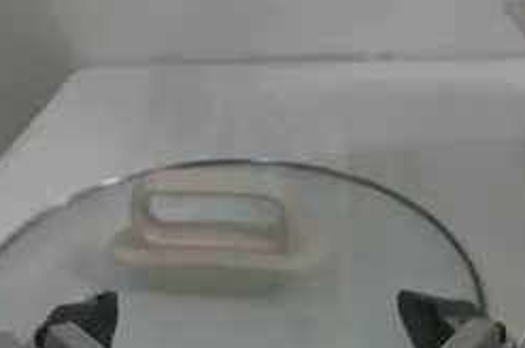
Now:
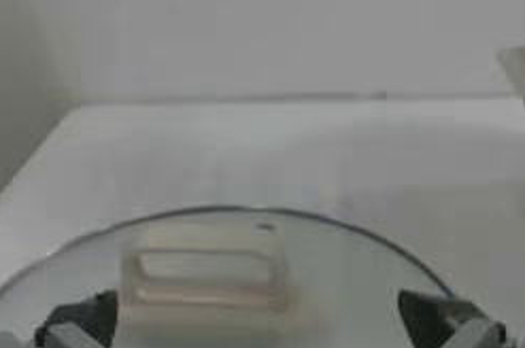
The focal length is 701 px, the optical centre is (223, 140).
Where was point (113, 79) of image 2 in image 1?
[119, 39]
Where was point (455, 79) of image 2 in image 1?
[461, 39]
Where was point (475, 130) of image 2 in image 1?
[480, 88]
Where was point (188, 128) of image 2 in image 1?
[193, 86]
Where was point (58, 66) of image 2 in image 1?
[64, 26]
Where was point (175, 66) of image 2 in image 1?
[180, 26]
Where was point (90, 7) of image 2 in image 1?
out of view
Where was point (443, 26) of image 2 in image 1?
out of view
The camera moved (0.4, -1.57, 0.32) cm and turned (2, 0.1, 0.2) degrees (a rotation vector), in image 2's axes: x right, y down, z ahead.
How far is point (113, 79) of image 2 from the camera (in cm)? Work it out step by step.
In image 1: (119, 39)
Lens distortion: small
With the camera's turn undone = (119, 39) rotated by (-2, -0.1, -0.2) degrees = (118, 64)
Shift in y = 64 - 79 = -15 px
Pixels from centre = 64 - 140 = -76 px
Depth = (focal length · move down - pixels from centre · move ahead) / shift = (701 · (-1.57) - (-76) · 0.32) / (-15) = (-1100.57 - (-24.32)) / (-15) = -1076.25 / (-15) = 71.8 cm
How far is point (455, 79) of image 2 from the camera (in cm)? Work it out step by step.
In image 1: (461, 39)
Lens distortion: small
With the camera's turn undone = (461, 39) rotated by (-2, -0.1, -0.2) degrees = (458, 63)
Shift in y = 63 - 79 = -16 px
Pixels from centre = 63 - 140 = -77 px
Depth = (focal length · move down - pixels from centre · move ahead) / shift = (701 · (-1.57) - (-77) · 0.32) / (-16) = (-1100.57 - (-24.64)) / (-16) = -1075.93 / (-16) = 67.2 cm
